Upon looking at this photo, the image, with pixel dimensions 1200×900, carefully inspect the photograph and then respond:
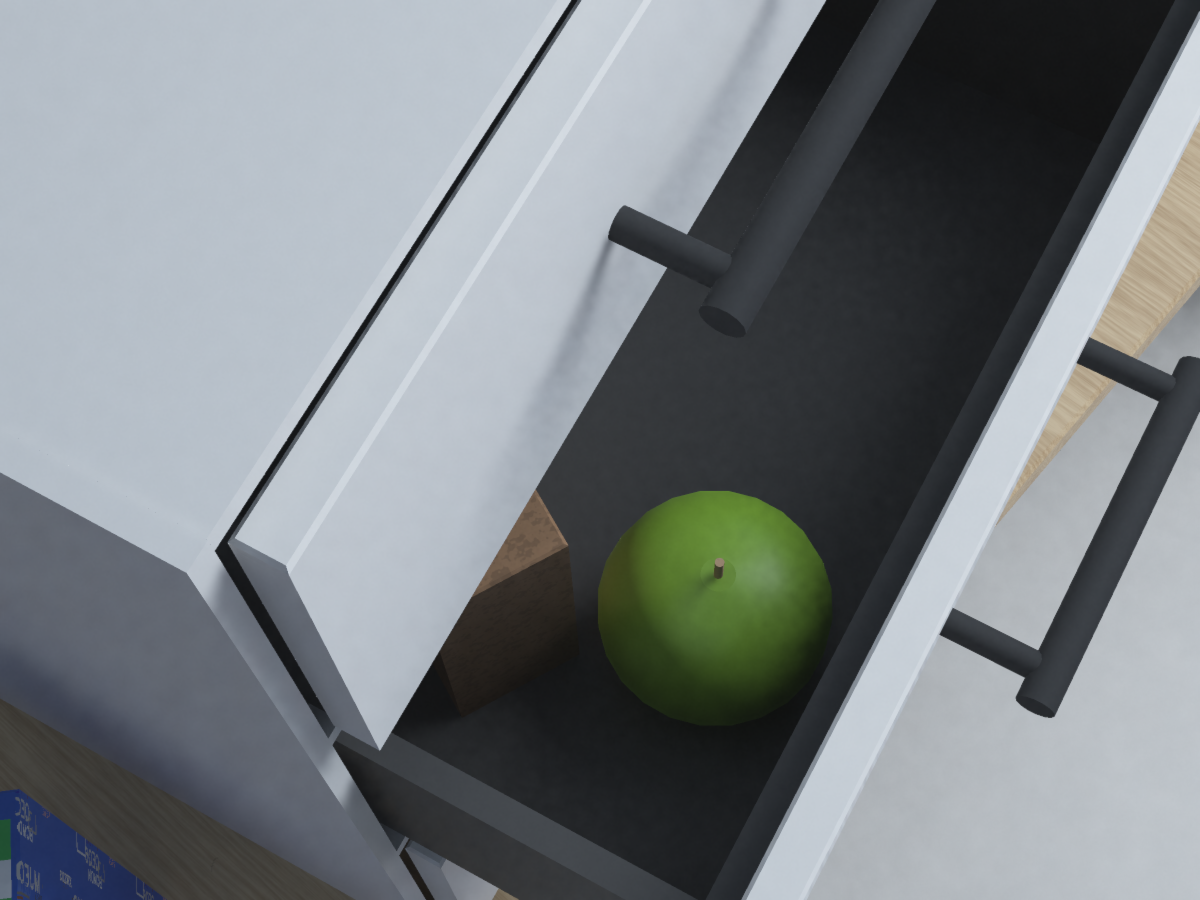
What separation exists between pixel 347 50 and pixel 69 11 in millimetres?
51

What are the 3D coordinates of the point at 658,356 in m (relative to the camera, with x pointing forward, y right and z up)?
(0.630, 0.018, 0.029)

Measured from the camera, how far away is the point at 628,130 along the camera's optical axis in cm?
39.9

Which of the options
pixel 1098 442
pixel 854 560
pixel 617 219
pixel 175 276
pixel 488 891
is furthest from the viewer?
pixel 1098 442

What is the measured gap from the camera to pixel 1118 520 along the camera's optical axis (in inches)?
21.12

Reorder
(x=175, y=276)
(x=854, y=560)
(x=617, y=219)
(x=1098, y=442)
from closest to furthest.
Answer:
1. (x=175, y=276)
2. (x=617, y=219)
3. (x=854, y=560)
4. (x=1098, y=442)

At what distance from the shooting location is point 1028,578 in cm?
162.0

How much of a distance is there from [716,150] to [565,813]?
20.3 cm

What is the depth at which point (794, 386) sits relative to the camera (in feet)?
2.051

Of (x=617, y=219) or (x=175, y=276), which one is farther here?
(x=617, y=219)

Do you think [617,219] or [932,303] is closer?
[617,219]

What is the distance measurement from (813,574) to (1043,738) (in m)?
1.077

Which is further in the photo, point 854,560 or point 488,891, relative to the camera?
point 488,891

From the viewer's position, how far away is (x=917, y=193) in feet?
2.130

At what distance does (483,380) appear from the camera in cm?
38.6

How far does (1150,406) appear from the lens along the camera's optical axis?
167.3cm

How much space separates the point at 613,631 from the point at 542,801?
61 mm

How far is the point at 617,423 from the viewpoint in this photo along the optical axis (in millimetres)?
622

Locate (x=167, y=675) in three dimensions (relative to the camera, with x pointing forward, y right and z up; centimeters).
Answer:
(44.4, -9.5, -4.9)

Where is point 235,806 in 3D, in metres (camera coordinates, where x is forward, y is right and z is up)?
(0.637, -0.115, -0.112)

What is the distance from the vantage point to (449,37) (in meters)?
0.359

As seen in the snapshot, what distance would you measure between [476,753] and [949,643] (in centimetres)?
106.5

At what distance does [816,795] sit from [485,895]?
0.260 m
